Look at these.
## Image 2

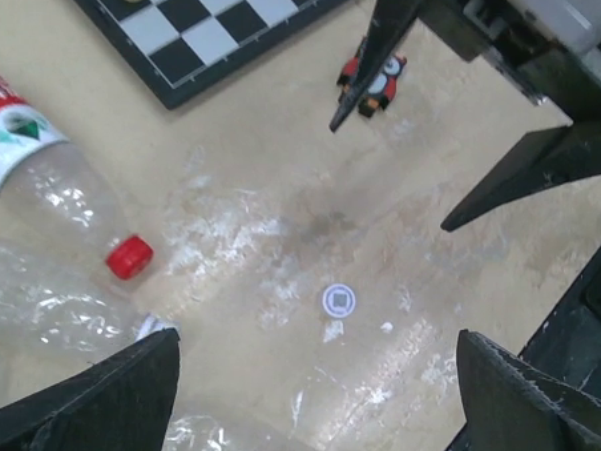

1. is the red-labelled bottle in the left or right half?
left
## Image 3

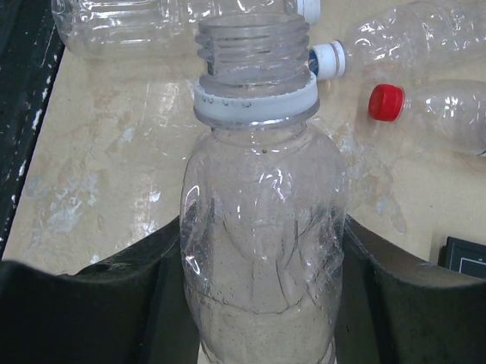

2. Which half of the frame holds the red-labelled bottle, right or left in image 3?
right
